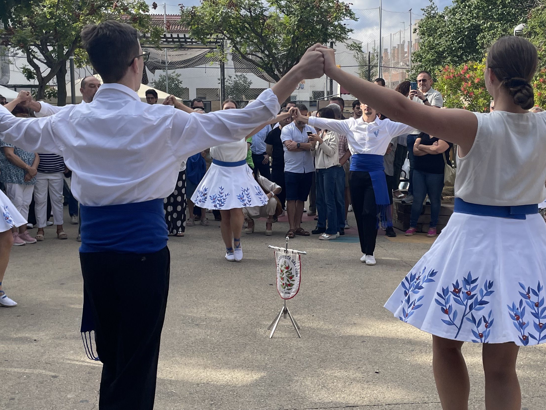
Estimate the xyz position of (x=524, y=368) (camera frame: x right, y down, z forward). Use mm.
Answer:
(1746, 1134, 4717)

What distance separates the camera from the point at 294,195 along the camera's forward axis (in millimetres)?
10446

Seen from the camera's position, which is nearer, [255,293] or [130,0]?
[255,293]

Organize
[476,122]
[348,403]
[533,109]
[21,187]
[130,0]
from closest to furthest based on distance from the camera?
[476,122] → [348,403] → [21,187] → [533,109] → [130,0]

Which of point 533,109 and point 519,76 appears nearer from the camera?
point 519,76

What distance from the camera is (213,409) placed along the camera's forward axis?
4.11 metres

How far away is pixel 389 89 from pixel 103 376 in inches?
68.2

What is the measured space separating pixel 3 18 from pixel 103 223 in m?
12.5

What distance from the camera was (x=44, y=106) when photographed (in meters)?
4.17

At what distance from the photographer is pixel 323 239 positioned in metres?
10.2

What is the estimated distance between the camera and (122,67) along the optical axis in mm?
3014

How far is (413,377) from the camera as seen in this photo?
4.58 metres

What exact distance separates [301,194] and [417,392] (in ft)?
20.8

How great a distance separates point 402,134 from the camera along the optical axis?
9.26 metres

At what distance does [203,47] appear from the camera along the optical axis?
1773 inches

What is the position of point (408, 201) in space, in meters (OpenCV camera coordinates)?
(2.21, -0.05, 11.13)

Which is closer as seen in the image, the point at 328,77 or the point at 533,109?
the point at 328,77

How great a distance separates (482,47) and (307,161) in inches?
1005

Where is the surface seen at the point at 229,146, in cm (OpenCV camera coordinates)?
(-53, -73, 872)

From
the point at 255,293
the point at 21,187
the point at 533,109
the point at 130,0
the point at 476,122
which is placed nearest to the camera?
the point at 476,122

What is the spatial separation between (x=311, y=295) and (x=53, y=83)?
44.8m

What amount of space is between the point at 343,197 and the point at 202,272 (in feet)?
10.9

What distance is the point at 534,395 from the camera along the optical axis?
4232 mm
